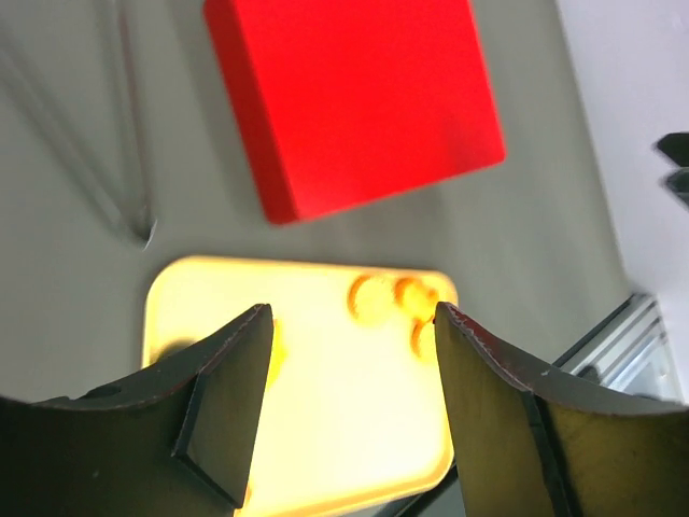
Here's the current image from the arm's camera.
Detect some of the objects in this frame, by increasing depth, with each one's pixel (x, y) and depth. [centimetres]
1. red box: [338, 105], 33.3 cm
2. yellow tray: [353, 416], 40.3 cm
3. yellow round object: [370, 298], 40.6 cm
4. yellow round object: [418, 299], 43.0 cm
5. yellow round object: [423, 343], 43.7 cm

